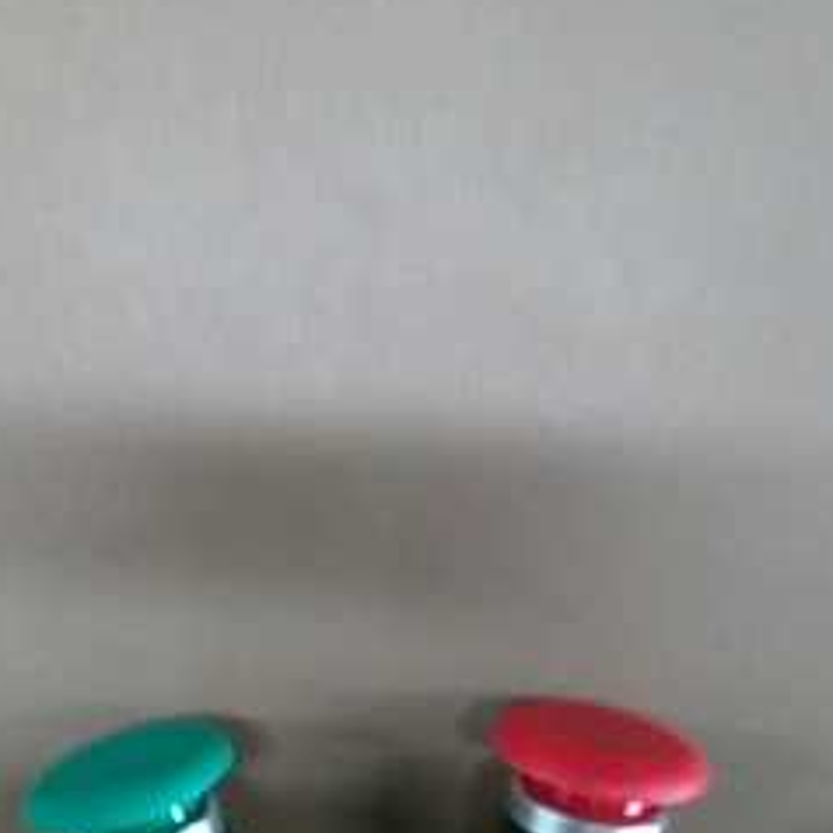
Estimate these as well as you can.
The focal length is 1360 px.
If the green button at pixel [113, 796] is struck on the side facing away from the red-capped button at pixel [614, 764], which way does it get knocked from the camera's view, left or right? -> Right
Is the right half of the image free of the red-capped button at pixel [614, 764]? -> No
